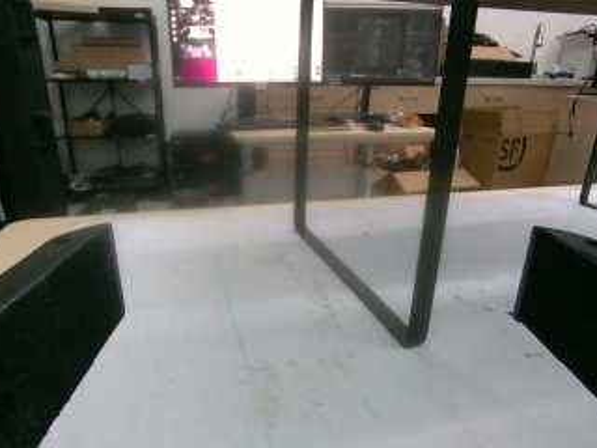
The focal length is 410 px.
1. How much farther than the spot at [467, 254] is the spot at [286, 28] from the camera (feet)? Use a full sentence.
The spot at [286, 28] is farther from the camera than the spot at [467, 254] by 4.0 feet.
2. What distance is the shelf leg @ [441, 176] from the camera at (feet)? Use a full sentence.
The image puts the shelf leg @ [441, 176] at a depth of 0.6 feet.
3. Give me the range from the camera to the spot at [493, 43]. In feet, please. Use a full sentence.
Seen from the camera, the spot at [493, 43] lies at a depth of 8.6 feet.
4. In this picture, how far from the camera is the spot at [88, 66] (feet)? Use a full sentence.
Relative to the camera, the spot at [88, 66] sits at a depth of 8.6 feet.
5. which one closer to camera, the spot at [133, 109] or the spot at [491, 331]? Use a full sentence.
Checking the spot at [133, 109] against the spot at [491, 331], the one with less depth is the spot at [491, 331].
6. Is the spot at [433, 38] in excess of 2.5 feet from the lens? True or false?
True
